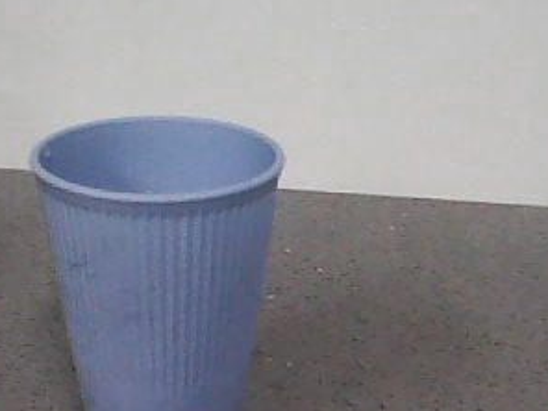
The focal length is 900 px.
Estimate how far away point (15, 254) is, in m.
0.472
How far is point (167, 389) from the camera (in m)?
0.294
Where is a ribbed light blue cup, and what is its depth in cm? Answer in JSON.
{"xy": [158, 202], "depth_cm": 25.5}
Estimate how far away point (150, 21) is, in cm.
54.0
